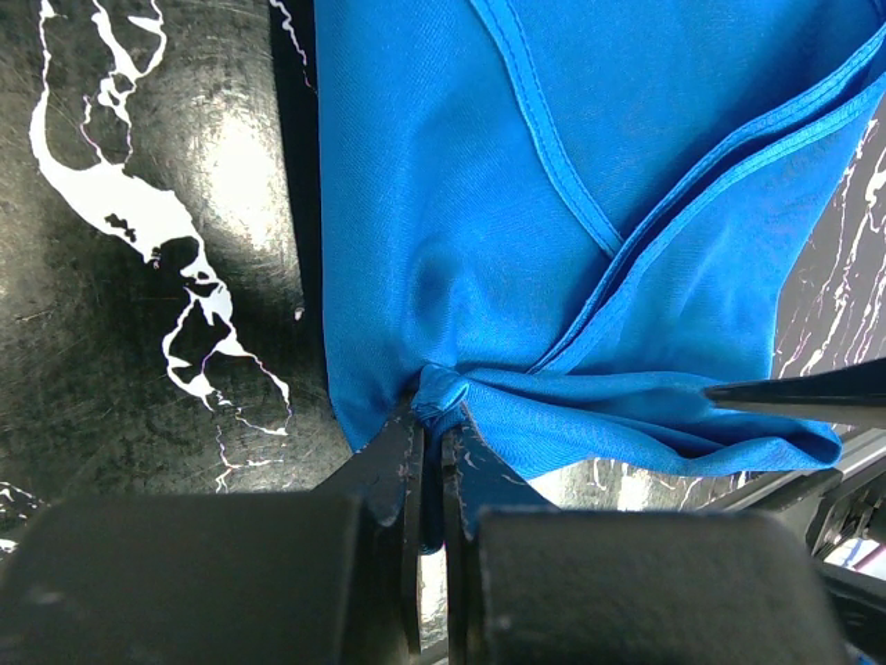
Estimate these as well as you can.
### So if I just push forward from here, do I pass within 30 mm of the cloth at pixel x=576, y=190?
No.

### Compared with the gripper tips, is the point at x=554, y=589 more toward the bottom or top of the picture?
Bottom.

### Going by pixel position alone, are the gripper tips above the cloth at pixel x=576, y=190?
No.

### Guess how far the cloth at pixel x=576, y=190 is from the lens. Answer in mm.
168 mm.

